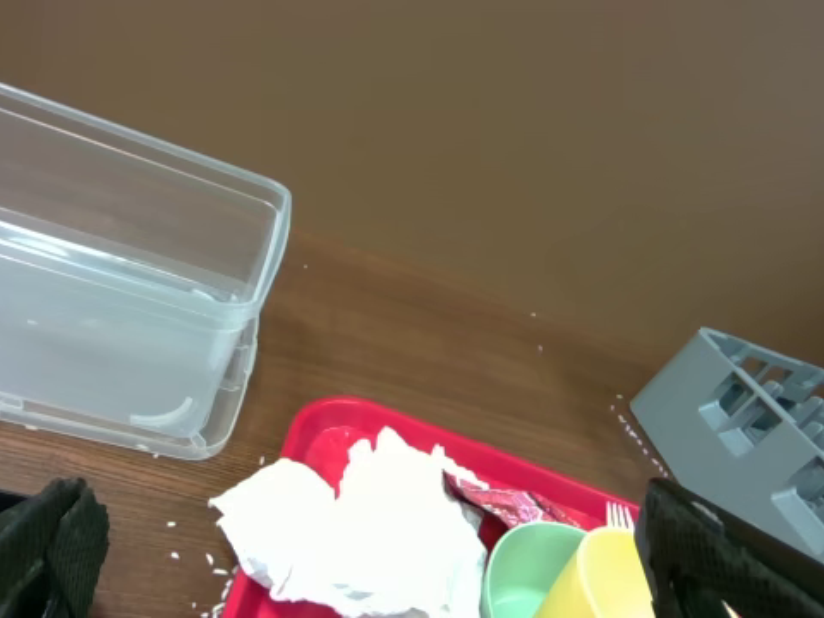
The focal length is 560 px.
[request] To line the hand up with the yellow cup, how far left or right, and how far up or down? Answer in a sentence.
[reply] To point right at the yellow cup, I need to shift 11.0 centimeters to the right and 15.9 centimeters down.
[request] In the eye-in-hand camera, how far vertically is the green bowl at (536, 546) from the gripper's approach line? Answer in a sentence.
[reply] The TCP, moving up or down in the tool frame to center on the green bowl, needs to go 17.2 centimeters down.
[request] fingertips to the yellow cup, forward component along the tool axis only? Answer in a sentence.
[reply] Projected onto the approach axis, the distance from the fingertips to the yellow cup comes to 10.4 centimeters.
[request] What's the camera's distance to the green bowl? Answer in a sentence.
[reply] The camera depth at the green bowl is 29.7 centimeters.
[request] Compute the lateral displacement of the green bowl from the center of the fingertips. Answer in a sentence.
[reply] The side-to-side move that centers the gripper on the green bowl is 8.9 centimeters to the right.
